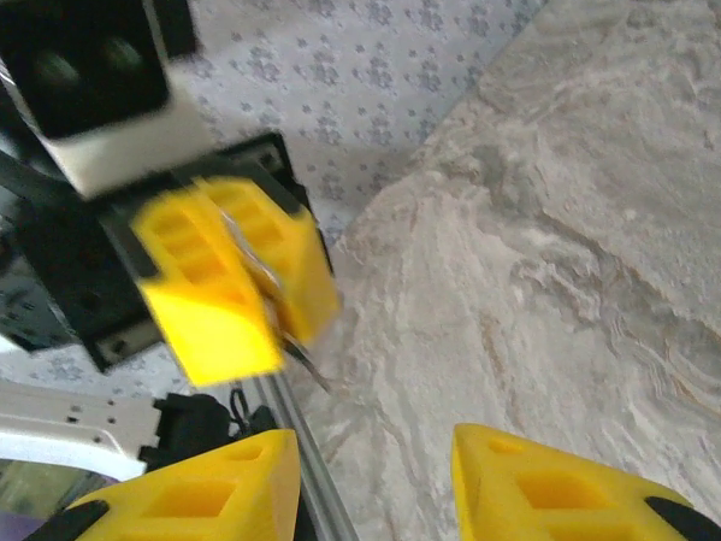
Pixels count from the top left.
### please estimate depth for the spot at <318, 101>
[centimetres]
68.6 cm, roughly.

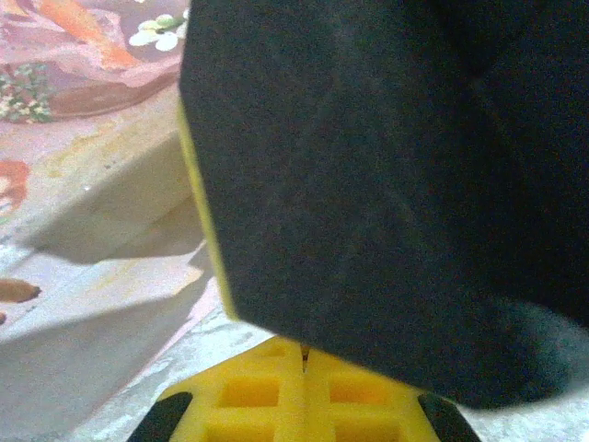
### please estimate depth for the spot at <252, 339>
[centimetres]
13.1 cm, roughly.

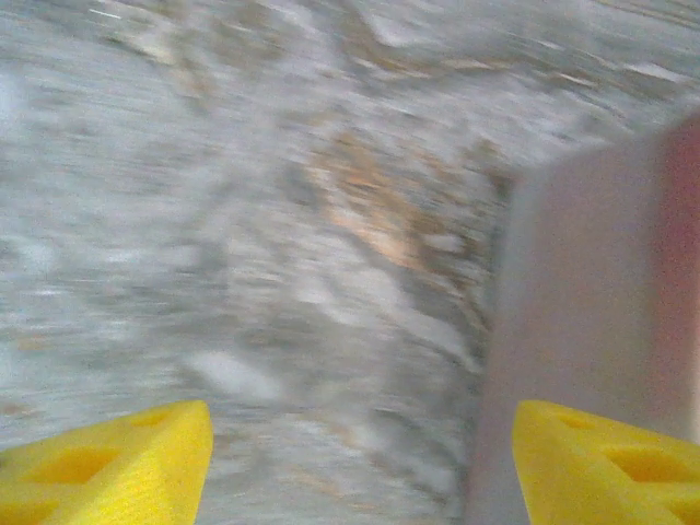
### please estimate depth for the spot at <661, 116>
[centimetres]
23.3 cm, roughly.

